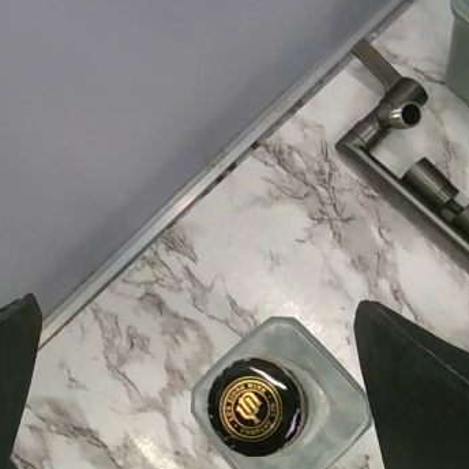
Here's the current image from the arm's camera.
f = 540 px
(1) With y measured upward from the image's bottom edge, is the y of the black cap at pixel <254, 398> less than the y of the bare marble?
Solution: Yes.
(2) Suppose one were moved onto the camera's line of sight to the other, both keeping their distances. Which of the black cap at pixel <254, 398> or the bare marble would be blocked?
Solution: The bare marble.
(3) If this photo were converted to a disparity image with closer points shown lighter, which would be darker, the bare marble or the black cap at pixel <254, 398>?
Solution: The bare marble.
